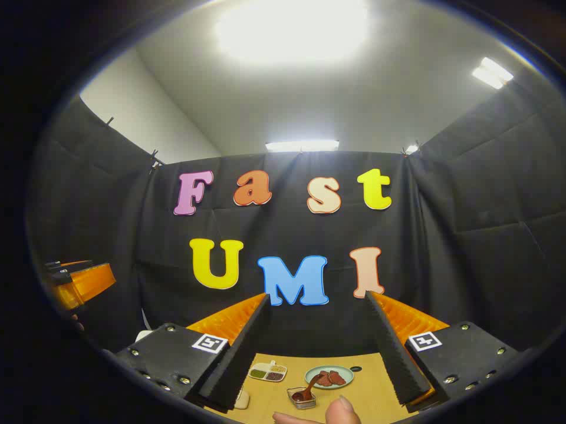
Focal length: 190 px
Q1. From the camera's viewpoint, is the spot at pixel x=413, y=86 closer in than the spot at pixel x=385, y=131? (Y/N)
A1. Y

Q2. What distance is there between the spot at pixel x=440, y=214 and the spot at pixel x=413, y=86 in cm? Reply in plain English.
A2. Looks like 200.4 cm.

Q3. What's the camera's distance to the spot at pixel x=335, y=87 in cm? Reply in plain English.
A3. Roughly 171.4 cm from the viewpoint.

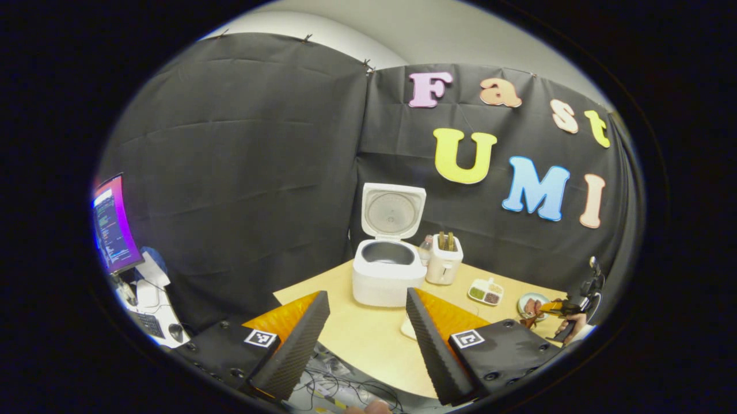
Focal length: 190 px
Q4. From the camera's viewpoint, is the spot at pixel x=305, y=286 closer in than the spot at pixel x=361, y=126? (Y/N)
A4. Y

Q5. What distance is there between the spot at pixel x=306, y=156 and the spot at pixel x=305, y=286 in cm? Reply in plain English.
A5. Looks like 77.6 cm.

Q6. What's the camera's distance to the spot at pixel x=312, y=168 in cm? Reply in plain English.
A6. Roughly 101.3 cm from the viewpoint.

